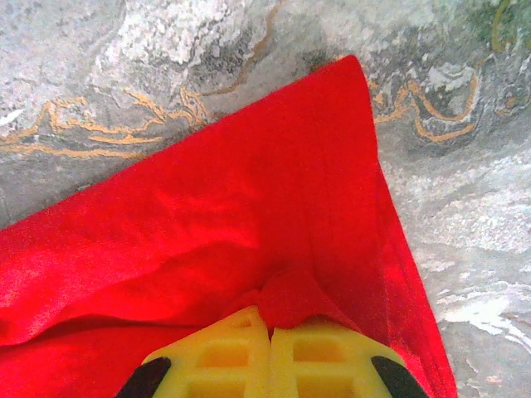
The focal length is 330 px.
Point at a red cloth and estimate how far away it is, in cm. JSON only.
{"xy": [266, 211], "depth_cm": 9.5}
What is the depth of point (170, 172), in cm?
9.1
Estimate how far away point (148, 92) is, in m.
0.086
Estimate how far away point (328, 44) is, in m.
0.082
